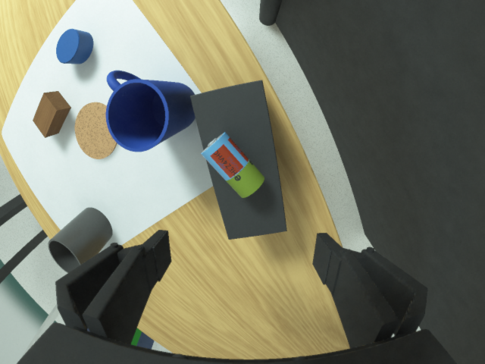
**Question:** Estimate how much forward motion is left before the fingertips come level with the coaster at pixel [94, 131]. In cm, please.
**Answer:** The forward distance from the fingertips along the tool axis to the coaster at pixel [94, 131] is 15.5 centimetres.

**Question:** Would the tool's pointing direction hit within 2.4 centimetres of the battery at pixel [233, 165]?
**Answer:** No

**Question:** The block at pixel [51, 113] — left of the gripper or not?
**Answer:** Yes

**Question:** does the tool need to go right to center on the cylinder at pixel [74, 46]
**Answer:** No

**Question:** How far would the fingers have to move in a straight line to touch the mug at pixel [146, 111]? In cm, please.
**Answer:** From the fingertips, the distance to the mug at pixel [146, 111] comes to 20.8 centimetres.

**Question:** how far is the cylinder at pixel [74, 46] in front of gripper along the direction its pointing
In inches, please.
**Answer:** For the fingertips to be even with the cylinder at pixel [74, 46], the arm must advance 3.9 inches.

